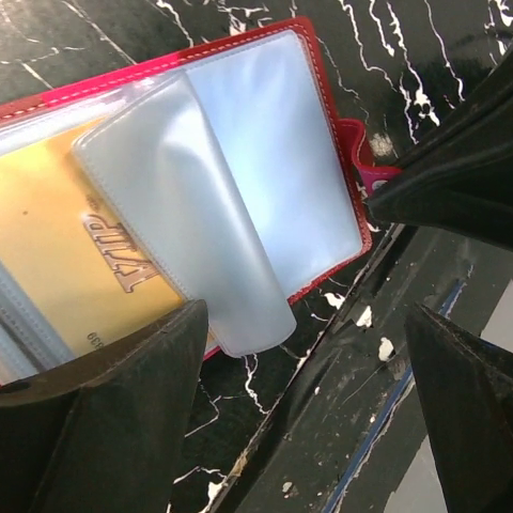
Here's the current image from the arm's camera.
<question>For someone behind the camera facing the same way, is the tan-orange plastic credit card at pixel column 42, row 246 on their left-hand side?
a) yes
b) no</question>
<answer>a</answer>
<question>Would a gripper starting at the right edge of the image have less or more risk of hitting the tan-orange plastic credit card at pixel column 42, row 246 than one at the left edge?
a) less
b) more</question>
<answer>a</answer>
